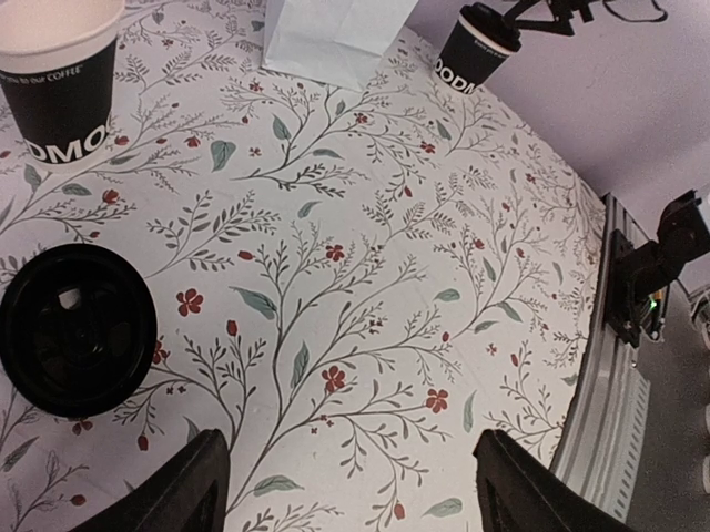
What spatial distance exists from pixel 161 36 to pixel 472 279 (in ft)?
1.268

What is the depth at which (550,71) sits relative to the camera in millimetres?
497

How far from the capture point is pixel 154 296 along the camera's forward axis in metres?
0.197

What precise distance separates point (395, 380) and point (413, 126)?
26.8 cm

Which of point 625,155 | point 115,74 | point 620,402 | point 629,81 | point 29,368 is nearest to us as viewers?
point 29,368

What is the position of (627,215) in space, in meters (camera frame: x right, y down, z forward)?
(0.491, -0.080, 0.549)

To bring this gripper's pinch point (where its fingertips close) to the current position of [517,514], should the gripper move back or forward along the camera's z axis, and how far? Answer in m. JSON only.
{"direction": "back", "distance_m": 0.027}

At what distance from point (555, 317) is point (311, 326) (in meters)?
0.242

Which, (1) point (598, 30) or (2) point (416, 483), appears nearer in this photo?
(2) point (416, 483)

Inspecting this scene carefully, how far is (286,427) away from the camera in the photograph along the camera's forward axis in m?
0.193

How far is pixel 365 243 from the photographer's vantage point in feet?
0.908

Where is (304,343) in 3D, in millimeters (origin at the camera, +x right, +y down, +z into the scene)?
(-28, 49, 221)

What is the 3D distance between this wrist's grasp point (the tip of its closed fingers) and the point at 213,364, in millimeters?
126

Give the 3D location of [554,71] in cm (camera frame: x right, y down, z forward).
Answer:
(32.4, -30.3, 49.5)

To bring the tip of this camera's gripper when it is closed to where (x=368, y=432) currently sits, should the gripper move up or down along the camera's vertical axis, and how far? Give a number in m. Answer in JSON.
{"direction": "down", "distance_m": 0.050}

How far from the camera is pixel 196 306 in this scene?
8.09 inches

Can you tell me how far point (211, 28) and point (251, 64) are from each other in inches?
3.30

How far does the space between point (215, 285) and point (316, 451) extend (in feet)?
0.371

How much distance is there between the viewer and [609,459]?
266mm

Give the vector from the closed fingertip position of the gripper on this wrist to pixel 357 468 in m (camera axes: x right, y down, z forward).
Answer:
(0.003, 0.067, 0.101)

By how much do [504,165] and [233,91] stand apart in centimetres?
31.5

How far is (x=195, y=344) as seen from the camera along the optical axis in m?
0.195

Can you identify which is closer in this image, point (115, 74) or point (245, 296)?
point (245, 296)

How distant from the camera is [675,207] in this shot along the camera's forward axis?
332 mm

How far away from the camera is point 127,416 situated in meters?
0.161

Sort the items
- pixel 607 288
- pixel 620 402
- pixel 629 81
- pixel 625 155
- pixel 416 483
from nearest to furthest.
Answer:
1. pixel 416 483
2. pixel 620 402
3. pixel 607 288
4. pixel 629 81
5. pixel 625 155

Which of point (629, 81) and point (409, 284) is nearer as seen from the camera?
point (409, 284)
